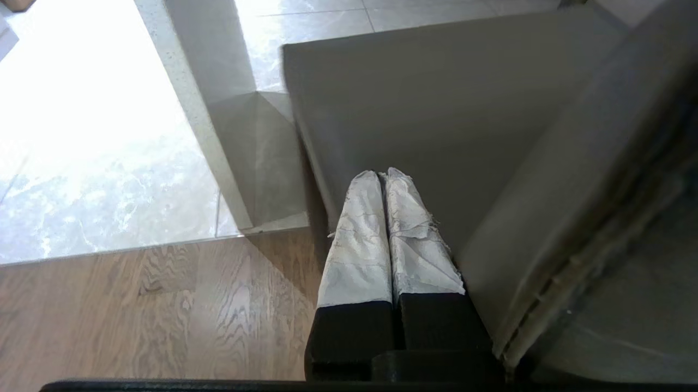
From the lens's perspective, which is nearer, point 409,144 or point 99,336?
point 409,144

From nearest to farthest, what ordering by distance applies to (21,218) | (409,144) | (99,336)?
(409,144), (99,336), (21,218)

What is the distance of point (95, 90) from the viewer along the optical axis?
128.7cm

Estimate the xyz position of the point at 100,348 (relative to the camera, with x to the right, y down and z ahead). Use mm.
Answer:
(-549, 332, 775)

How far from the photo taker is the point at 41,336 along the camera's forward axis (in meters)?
0.791

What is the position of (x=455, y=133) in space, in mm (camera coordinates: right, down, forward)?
(98, -60, 328)

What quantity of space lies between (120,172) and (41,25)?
3.566 feet

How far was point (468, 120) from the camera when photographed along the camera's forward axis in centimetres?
33.9

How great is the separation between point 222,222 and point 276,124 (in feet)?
1.284

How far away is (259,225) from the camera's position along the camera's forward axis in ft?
3.103

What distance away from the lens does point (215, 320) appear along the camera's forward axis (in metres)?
0.805

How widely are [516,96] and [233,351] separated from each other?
0.734 meters

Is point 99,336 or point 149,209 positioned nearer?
point 99,336

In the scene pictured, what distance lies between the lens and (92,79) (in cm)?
132.6

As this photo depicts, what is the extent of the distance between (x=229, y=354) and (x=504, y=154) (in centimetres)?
70.9

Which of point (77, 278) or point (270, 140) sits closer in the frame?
point (77, 278)

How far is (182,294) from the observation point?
0.839 meters

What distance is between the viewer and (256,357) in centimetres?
76.2

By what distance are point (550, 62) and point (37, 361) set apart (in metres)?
1.100

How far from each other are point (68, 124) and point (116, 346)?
2.718 ft

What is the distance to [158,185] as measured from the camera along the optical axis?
1.023 metres

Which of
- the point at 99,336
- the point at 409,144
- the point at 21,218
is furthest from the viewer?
the point at 21,218

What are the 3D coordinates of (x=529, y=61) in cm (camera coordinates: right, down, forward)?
(20.5, -15.6, 39.9)
